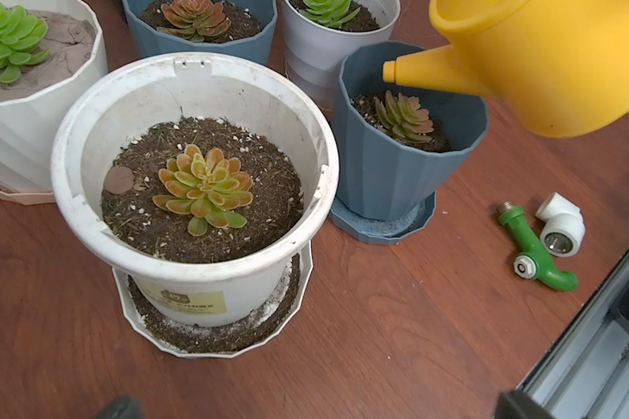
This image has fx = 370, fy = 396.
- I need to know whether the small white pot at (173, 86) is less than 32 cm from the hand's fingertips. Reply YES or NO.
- YES
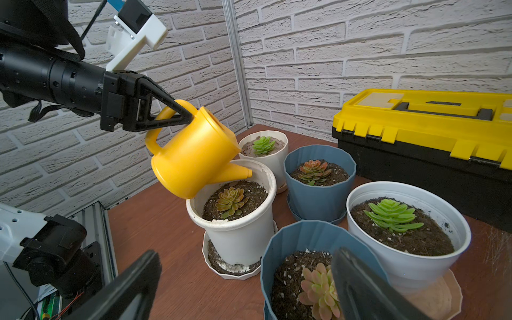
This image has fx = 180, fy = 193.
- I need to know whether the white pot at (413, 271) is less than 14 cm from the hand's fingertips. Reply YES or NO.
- NO
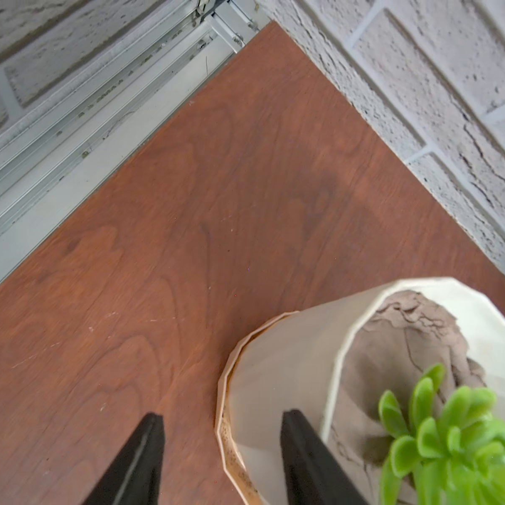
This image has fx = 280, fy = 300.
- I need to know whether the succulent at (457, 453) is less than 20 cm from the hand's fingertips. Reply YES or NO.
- YES
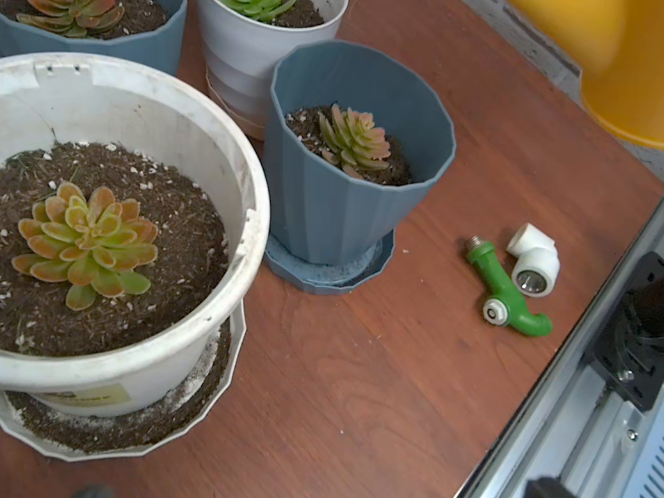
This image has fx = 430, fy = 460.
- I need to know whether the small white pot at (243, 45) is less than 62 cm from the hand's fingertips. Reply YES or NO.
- YES
